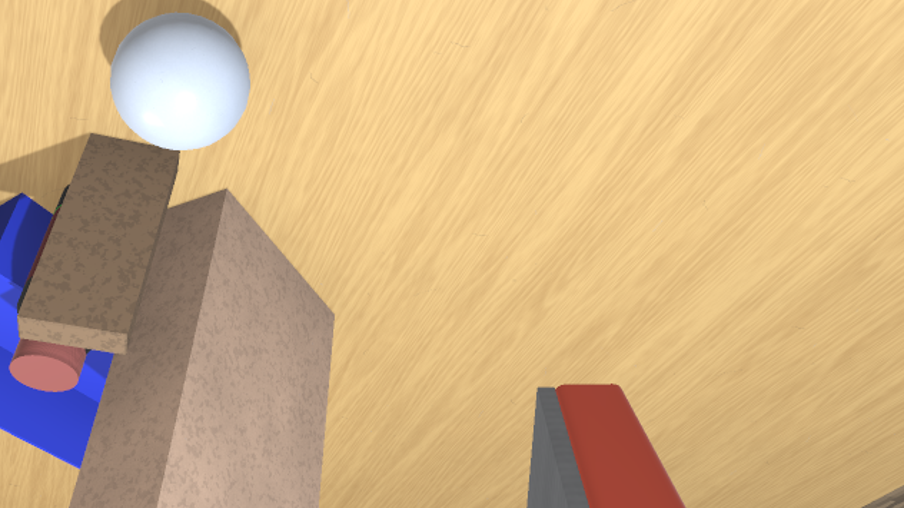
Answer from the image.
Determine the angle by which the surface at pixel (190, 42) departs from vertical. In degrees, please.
approx. 14°

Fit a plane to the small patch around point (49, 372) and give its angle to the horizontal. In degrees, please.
approx. 0°

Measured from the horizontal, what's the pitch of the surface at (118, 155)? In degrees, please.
approx. 90°

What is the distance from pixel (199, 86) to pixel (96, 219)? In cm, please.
approx. 9.2 cm

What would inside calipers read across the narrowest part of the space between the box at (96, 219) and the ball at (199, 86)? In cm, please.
approx. 3.9 cm

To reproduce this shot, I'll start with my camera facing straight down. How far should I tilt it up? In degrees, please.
approx. 50°

